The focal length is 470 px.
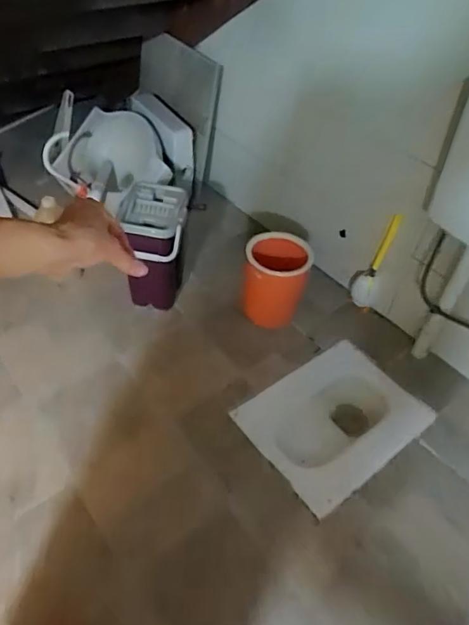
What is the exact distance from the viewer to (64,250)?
44.7 cm

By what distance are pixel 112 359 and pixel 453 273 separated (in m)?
1.085

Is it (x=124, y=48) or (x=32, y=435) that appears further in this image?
(x=124, y=48)

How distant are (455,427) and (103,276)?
1287 mm

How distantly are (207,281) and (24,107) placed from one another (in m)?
1.404

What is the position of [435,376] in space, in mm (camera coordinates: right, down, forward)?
(671, 215, 1585)

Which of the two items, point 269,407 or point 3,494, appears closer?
point 3,494

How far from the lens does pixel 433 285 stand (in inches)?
58.95

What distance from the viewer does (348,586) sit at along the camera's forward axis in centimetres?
114.0

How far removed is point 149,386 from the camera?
1461mm

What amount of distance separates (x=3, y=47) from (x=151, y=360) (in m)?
1.048

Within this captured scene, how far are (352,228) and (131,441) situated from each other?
111.8 cm

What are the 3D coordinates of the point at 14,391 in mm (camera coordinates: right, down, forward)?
(-669, 240, 1440)

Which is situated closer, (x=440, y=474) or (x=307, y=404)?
(x=440, y=474)

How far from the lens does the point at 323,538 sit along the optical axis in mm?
1220

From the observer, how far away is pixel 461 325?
148.3 centimetres

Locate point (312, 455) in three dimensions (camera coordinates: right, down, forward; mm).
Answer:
(234, 427, 1417)

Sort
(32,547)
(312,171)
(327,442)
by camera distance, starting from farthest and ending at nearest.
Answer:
(312,171)
(327,442)
(32,547)

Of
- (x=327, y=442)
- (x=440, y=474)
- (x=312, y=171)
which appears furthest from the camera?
(x=312, y=171)

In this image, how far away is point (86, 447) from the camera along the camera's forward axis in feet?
4.377

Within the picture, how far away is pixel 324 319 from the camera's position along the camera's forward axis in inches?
69.80

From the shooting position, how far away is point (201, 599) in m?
1.082

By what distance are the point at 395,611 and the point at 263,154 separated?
1589 millimetres
